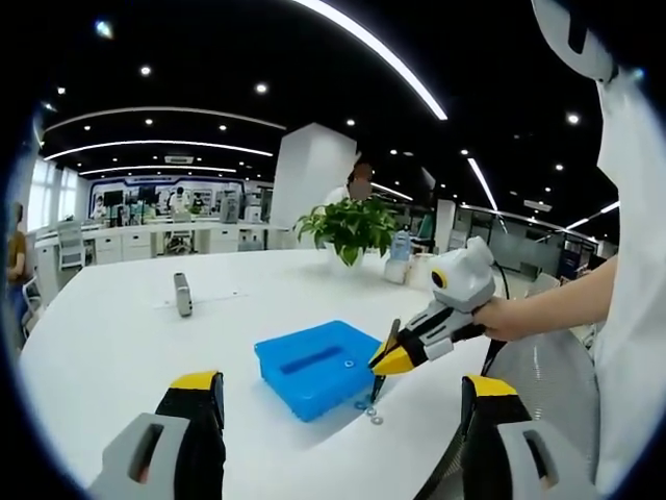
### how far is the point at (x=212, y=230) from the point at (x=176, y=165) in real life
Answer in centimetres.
About 376.8 cm

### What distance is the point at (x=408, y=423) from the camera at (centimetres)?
About 22.2 cm

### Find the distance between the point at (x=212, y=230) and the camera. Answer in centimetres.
About 225.2 cm

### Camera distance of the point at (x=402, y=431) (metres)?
About 0.209 m

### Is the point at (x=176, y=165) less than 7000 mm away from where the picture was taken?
Yes

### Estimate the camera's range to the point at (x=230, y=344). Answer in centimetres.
About 33.4 cm

